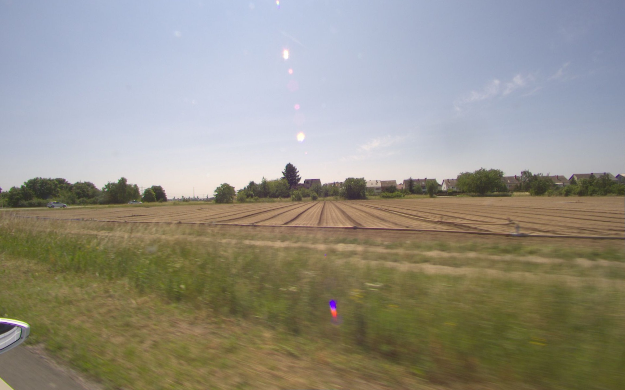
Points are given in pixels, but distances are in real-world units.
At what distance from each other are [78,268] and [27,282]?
101 cm

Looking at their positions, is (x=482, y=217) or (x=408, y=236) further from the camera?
(x=482, y=217)

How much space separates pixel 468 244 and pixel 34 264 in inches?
436

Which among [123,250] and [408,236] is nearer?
[123,250]

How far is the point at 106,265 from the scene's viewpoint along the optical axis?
7271mm

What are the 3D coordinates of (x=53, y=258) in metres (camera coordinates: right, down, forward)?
(-6.71, 1.43, 8.28)

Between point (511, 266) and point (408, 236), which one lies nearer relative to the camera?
point (511, 266)

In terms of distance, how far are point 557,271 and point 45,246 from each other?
41.6ft

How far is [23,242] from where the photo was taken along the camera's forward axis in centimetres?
965

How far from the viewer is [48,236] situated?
30.6ft

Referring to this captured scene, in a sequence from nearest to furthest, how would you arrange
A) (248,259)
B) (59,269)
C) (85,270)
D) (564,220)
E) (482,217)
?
(248,259) → (85,270) → (59,269) → (564,220) → (482,217)

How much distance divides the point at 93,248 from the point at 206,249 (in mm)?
4527

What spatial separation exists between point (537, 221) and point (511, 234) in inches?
304

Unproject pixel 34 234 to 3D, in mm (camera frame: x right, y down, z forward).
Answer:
(-8508, 999, 9772)

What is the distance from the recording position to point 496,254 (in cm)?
757

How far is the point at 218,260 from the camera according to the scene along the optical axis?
5.97 m

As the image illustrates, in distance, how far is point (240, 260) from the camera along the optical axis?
648 centimetres

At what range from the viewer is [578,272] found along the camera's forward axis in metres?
5.63

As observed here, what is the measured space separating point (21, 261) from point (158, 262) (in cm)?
476

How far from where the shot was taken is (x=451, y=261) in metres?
6.74

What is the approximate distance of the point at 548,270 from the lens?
5.85 m

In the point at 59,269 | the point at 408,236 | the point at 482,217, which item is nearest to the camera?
the point at 59,269

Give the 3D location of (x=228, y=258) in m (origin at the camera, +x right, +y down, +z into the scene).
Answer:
(-1.46, 0.95, 5.52)
